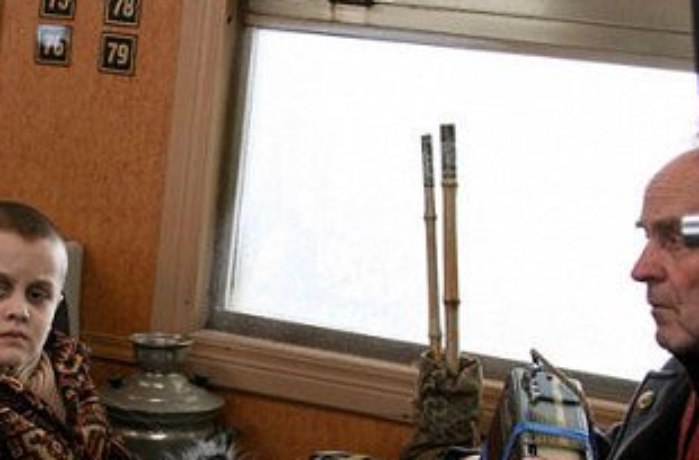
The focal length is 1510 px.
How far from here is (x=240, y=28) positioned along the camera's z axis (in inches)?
129

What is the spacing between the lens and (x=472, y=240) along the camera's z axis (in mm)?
3186

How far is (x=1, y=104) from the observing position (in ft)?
11.0

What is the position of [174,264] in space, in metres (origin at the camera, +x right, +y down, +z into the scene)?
(-0.38, 0.08, 3.23)

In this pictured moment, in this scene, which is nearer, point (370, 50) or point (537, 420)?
point (537, 420)

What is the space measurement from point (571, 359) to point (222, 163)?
0.86 m

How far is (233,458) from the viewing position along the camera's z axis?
9.83 ft

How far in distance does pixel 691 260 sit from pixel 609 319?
1.23 meters

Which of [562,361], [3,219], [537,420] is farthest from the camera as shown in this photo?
[562,361]

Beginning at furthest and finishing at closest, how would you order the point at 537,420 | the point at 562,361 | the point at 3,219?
the point at 562,361
the point at 3,219
the point at 537,420

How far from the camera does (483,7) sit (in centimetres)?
309

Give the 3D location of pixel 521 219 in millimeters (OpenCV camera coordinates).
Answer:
(356, -21, 3154)

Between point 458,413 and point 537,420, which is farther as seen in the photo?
point 458,413

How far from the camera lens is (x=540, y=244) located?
315 cm

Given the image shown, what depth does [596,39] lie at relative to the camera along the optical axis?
303 cm

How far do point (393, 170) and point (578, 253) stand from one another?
43 centimetres

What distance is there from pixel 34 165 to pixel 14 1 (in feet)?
1.21

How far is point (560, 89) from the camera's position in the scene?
312cm

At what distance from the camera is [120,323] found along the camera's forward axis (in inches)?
130

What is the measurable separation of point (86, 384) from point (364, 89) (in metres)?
1.04

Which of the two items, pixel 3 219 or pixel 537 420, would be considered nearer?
pixel 537 420

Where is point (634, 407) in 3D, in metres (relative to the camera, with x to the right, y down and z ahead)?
(0.40, 0.25, 2.14)

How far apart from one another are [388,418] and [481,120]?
648 millimetres
